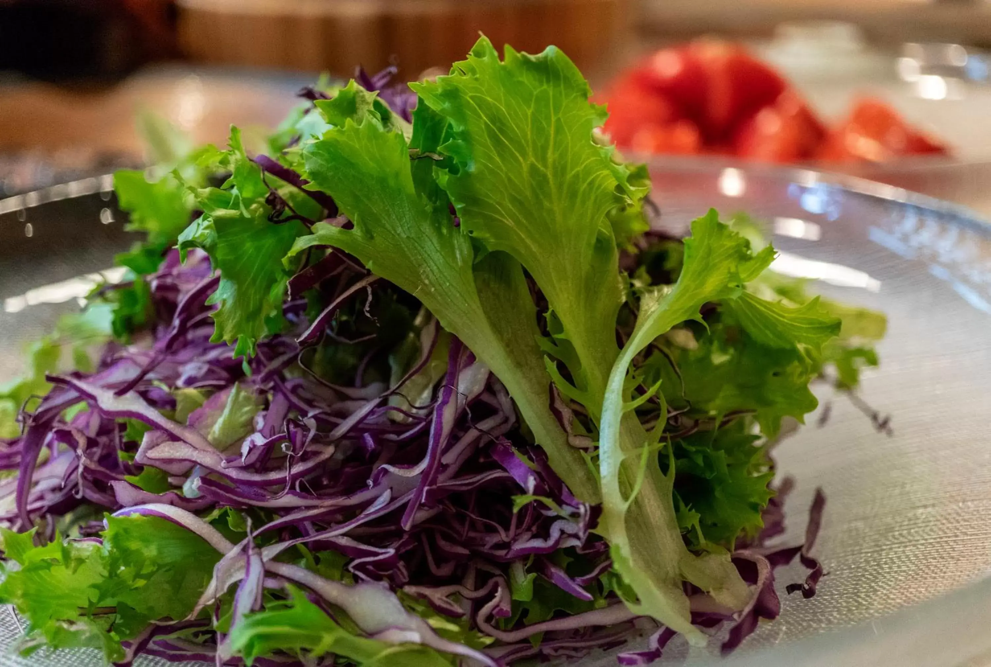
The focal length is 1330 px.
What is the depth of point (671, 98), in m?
0.69
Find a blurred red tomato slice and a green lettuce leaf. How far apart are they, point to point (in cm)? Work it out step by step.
Blurred red tomato slice: at (876, 136), depth ≈ 61.4 cm
Green lettuce leaf: at (619, 458), depth ≈ 26.4 cm
Offset across the image ≈ 19.0 cm
Depth offset = 61.4 − 26.4 = 35.0 cm
Straight-line distance = √(offset across the image² + depth offset²) = √(19.0² + 35.0²) = 39.8 cm
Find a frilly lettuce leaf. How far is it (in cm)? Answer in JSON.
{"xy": [435, 259], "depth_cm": 27.6}
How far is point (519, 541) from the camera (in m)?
0.28
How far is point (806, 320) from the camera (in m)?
0.30
